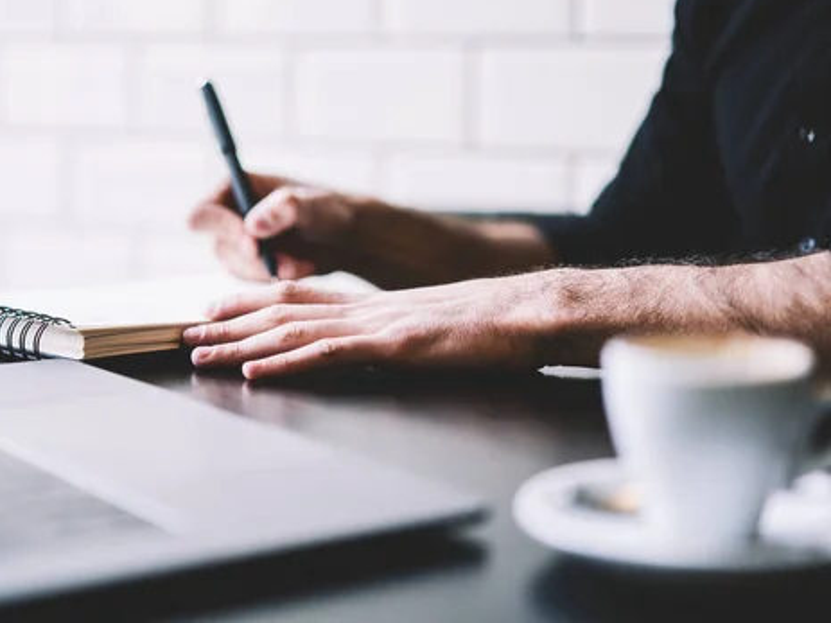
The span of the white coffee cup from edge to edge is 7.5cm.
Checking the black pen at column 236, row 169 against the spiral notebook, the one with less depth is the spiral notebook.
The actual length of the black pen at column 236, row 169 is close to 12.4cm.
